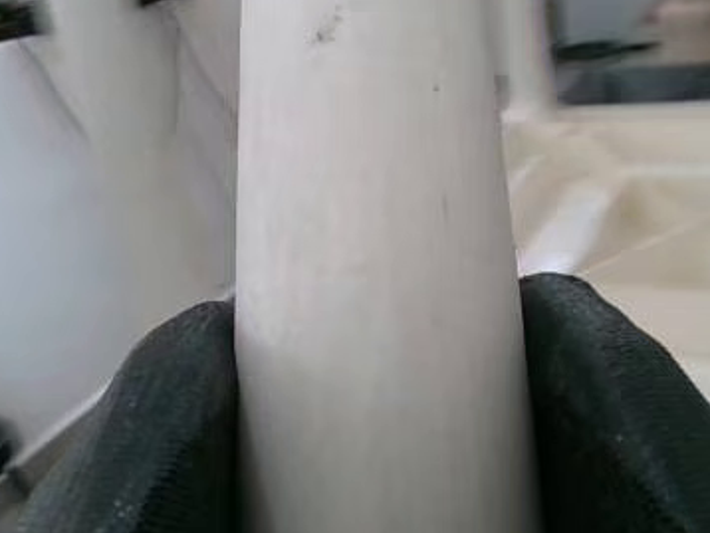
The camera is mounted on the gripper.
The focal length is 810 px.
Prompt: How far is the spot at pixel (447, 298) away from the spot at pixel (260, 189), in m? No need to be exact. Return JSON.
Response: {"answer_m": 0.02}

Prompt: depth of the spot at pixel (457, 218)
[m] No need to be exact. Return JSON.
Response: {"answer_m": 0.08}

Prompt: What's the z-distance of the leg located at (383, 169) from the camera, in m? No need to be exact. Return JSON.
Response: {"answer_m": 0.08}

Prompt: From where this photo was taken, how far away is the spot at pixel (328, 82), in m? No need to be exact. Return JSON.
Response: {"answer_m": 0.08}

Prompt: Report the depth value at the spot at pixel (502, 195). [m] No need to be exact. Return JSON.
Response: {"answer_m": 0.09}

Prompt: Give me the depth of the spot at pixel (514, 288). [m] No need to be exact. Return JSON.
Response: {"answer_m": 0.08}

